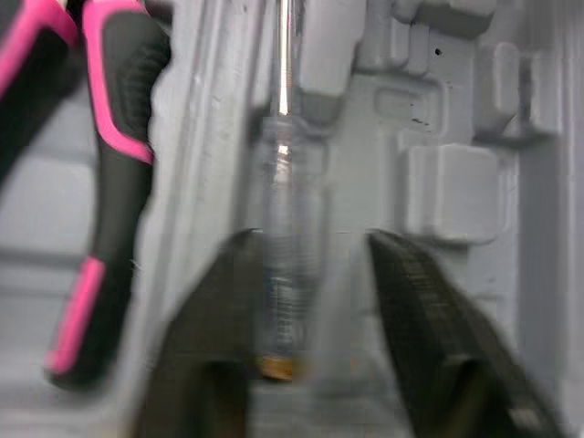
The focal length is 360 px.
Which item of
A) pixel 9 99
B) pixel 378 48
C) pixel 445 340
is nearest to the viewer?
pixel 445 340

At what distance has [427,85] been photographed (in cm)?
12.3

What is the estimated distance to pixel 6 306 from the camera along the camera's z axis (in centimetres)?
9.6

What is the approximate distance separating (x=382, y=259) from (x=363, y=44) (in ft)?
0.247

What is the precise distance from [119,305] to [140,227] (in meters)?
0.021

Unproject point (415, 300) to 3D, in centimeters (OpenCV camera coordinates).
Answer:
(2.4, 1.6, 7.0)

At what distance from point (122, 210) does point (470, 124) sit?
11.8cm

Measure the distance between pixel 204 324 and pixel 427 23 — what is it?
4.80 inches

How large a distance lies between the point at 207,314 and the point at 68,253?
59 millimetres

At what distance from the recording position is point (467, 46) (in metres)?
0.128

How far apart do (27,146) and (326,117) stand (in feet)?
0.286

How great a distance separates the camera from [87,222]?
4.03 inches

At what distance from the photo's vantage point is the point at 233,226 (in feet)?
0.322

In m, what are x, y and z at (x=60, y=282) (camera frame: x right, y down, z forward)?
(-0.065, 0.018, 0.099)

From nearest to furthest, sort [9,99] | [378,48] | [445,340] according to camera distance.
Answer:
[445,340] < [9,99] < [378,48]

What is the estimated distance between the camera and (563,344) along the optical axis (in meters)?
0.122

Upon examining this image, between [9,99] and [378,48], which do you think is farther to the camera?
[378,48]

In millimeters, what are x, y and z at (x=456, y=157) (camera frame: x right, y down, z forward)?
(52, -20, 113)

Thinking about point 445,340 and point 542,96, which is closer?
point 445,340

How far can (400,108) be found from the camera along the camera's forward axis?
0.120 m

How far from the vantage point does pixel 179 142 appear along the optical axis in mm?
96

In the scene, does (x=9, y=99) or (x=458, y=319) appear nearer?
(x=458, y=319)

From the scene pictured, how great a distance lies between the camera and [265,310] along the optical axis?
9.6cm
